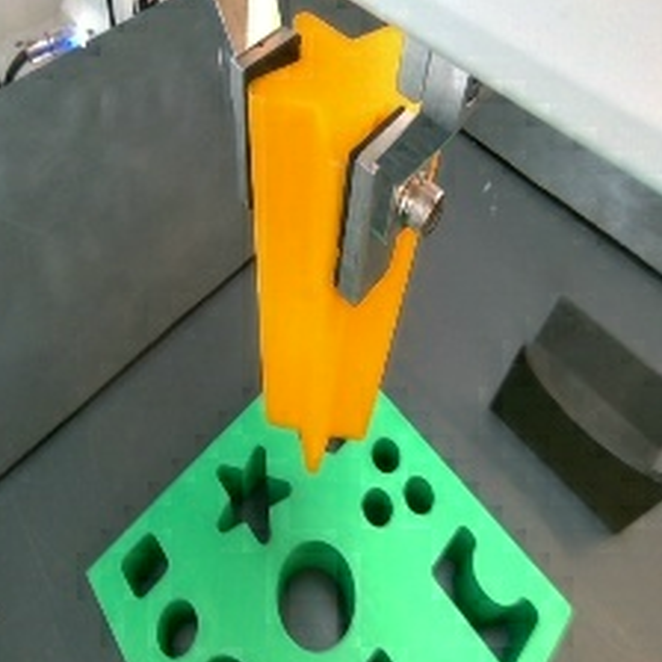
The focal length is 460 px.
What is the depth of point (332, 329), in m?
0.168
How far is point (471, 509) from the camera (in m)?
0.332
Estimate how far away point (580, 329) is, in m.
0.419
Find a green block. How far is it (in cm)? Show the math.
Position in the image: (435, 598)
Edges: (113, 545), (515, 545)
Apparent span = 515 - 113 = 402 px
Actual span ≈ 28.2 cm
Depth = focal length · actual span / apparent span = 460 · 28.2 / 402 = 32.3 cm
